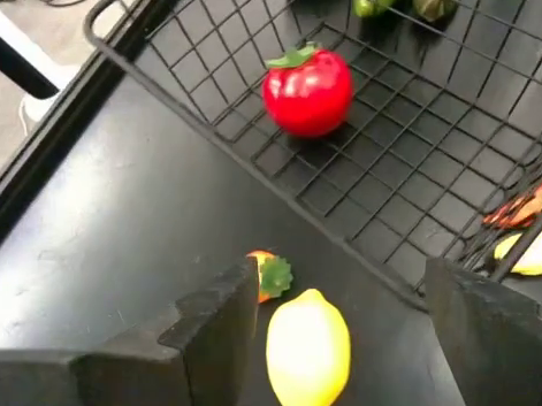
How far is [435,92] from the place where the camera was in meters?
0.306

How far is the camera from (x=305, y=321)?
21.7cm

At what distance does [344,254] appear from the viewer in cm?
26.9

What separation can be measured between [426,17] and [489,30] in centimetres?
5.9

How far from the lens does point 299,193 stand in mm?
295

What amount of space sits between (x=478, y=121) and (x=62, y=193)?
369 mm

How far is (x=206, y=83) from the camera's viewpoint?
0.371m

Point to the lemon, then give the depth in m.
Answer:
(306, 349), 0.209 m

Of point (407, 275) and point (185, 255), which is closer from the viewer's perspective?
point (407, 275)

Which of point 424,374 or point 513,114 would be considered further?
point 513,114

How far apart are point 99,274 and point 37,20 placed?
2.234 metres

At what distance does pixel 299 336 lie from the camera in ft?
0.699

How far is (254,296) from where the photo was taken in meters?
0.097

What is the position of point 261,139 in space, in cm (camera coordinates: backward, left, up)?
(-32.8, 0.7, 5.5)

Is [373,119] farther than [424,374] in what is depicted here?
Yes

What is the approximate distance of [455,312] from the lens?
0.082 metres

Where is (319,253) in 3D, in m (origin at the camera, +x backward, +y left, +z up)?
(-0.274, -0.036, -0.038)

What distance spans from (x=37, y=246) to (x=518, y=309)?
0.372 m
